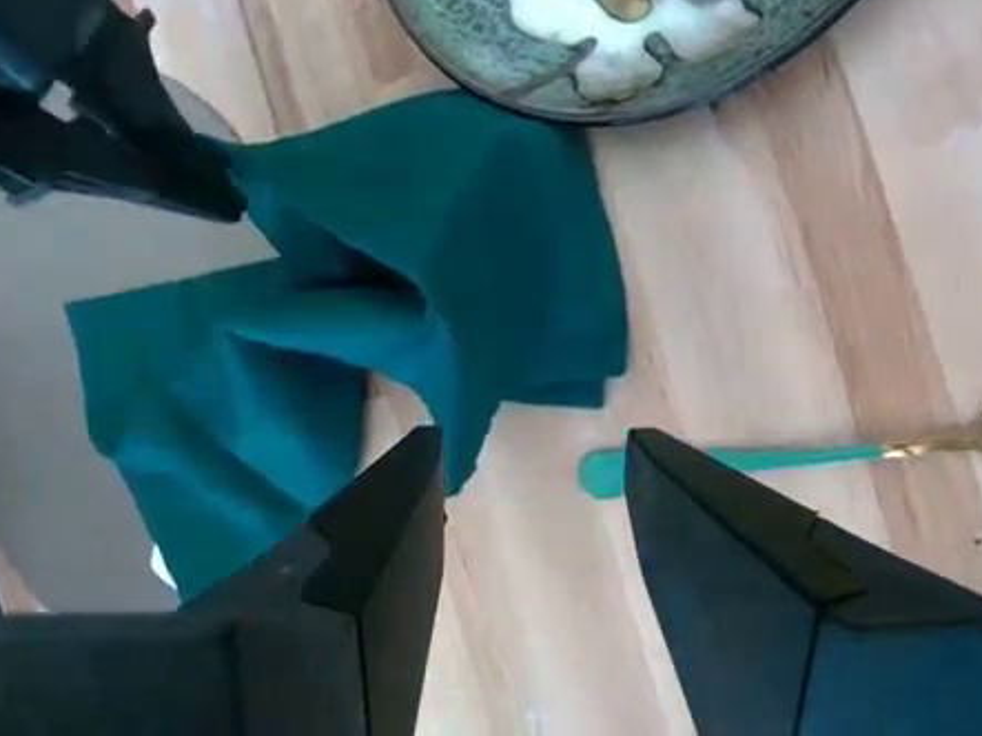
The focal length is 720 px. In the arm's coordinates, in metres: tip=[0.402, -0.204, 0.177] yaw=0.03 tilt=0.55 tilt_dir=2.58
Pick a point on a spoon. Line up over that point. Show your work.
Spoon: at (923, 448)
Spot straight below the gripper: (719, 362)
Offset right in the picture: about 0.067 m
Offset up in the picture: about -0.026 m
Picture right, in the arm's axes = (cos(yaw), sin(yaw)) = (cos(0.03), sin(0.03)) = (1.000, 0.030)
Picture up, in the arm's axes = (-sin(yaw), cos(yaw)) = (-0.030, 1.000)
Move = offset right * picture right + offset up * picture up = 0.067 * (1.000, 0.030) + (-0.026) * (-0.030, 1.000) = (0.068, -0.024) m
New position = tip + move = (0.402, -0.204) + (0.068, -0.024) = (0.470, -0.228) m
Length of the move = sqrt(0.068^2 + (-0.024)^2) = 0.072 m
Lined up to begin with (within 0.02 m)? 0.072 >= 0.02, so no
